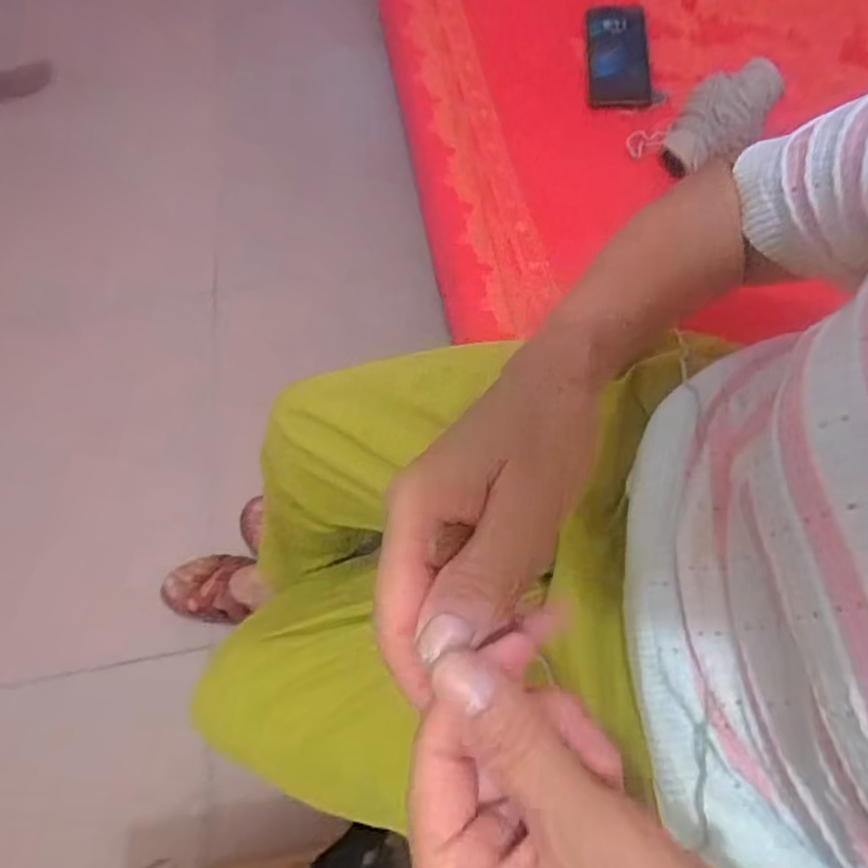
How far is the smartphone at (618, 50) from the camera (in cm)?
79.6
